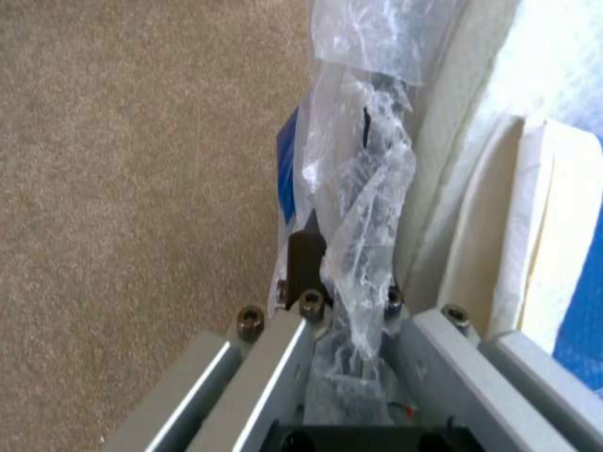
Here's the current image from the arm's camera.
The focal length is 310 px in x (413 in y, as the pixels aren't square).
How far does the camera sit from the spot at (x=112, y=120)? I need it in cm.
approx. 39.3 cm
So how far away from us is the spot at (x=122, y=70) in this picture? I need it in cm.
approx. 41.4 cm
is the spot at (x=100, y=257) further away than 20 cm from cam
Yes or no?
yes
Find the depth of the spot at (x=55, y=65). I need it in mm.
approx. 388 mm
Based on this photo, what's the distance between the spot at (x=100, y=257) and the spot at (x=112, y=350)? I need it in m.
approx. 0.081 m
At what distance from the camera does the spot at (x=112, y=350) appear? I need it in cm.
approx. 33.4 cm
